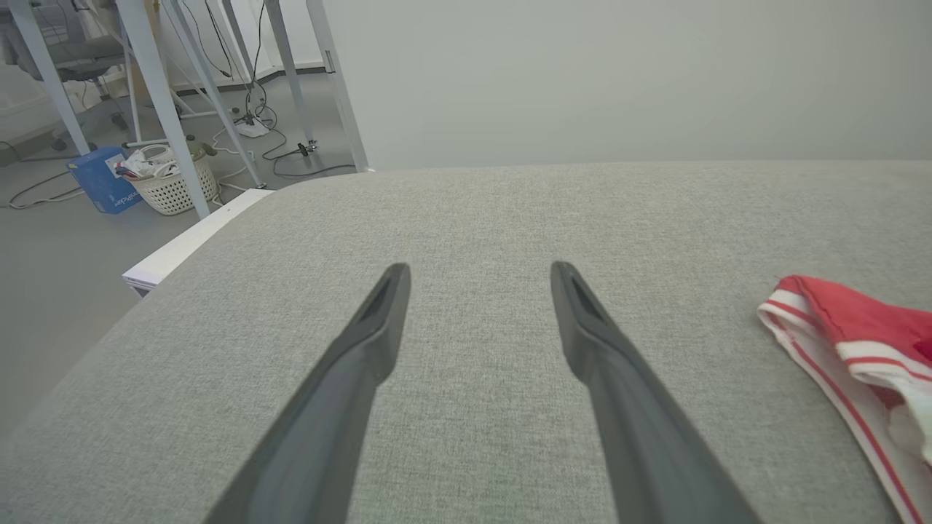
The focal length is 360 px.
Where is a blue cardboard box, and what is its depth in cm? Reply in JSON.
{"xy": [102, 180], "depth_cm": 119.7}
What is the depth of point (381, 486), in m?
0.157
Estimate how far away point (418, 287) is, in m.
0.247
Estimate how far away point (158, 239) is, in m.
1.098
